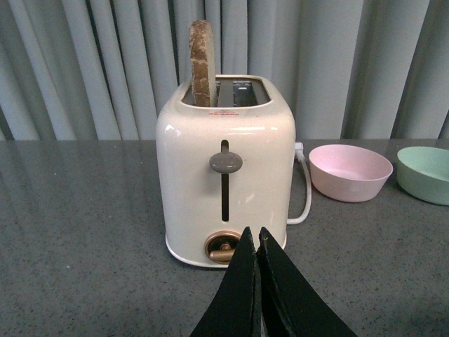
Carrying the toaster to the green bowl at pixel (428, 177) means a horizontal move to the right in the frame.
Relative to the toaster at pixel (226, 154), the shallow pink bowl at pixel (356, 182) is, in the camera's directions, 17.3 centimetres right, 2.7 centimetres down and 16.3 centimetres forward.
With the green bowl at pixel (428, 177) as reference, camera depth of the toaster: closer.
